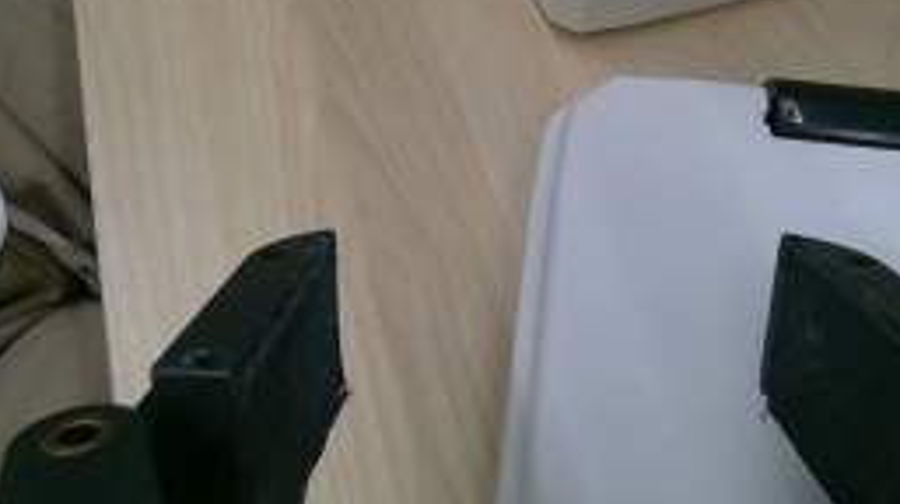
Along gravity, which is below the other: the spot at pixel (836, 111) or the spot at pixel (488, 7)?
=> the spot at pixel (488, 7)
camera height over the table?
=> 0.183 m
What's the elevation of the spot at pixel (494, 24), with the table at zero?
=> 0.000 m
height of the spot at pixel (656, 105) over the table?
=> 0.028 m
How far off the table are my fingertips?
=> 0.082 m
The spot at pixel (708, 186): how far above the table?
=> 0.028 m
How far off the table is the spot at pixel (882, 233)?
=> 0.029 m
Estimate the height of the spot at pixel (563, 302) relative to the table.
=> 0.028 m
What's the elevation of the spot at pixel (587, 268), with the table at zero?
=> 0.028 m
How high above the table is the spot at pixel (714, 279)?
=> 0.028 m
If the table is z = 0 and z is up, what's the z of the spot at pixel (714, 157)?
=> 0.029 m
